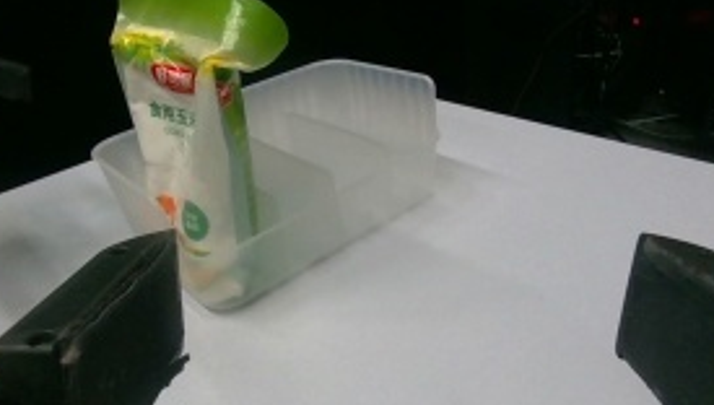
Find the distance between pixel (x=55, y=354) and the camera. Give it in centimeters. approximately 6.0 centimetres
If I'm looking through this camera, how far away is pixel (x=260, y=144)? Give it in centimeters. approximately 44.3 centimetres
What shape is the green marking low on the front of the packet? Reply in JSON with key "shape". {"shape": "round"}
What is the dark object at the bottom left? It is one of the gripper's fingers.
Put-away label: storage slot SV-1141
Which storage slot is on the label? SV-1141
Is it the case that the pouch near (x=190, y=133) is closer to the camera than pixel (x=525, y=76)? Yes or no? yes
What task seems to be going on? Packing or unpacking a bin
